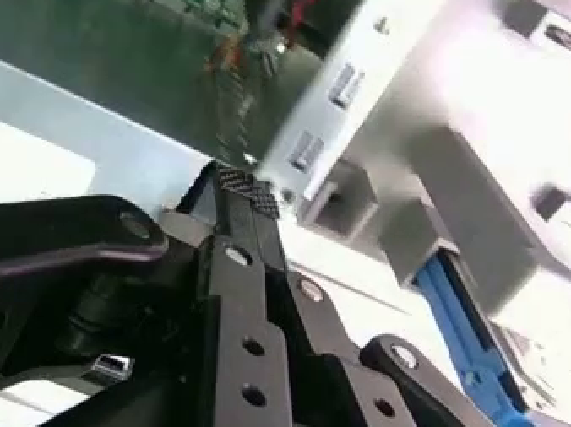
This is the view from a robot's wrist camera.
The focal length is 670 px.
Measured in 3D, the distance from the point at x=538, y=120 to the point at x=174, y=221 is 12 inches.
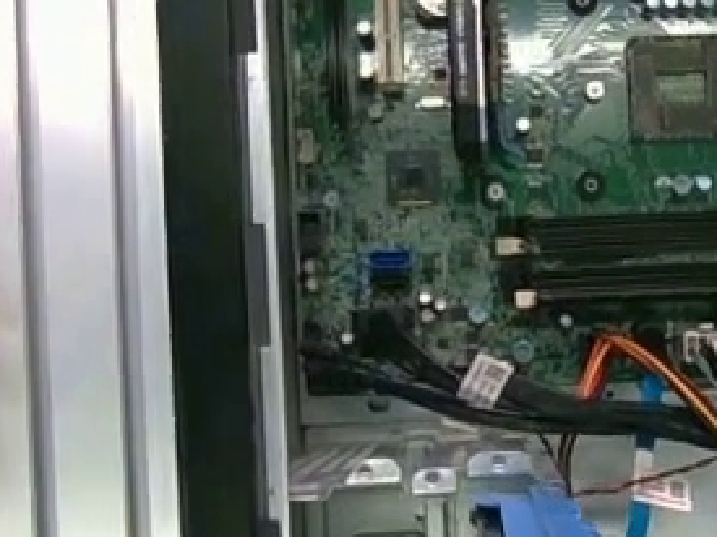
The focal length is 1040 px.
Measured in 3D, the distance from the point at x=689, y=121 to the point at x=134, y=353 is 10 inches.
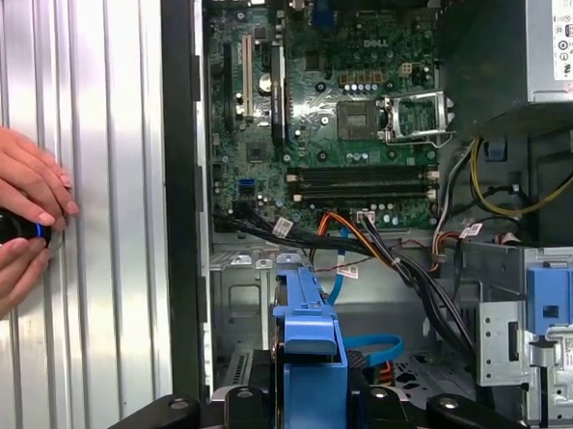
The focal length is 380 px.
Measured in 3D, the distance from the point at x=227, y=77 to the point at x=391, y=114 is 7 inches.
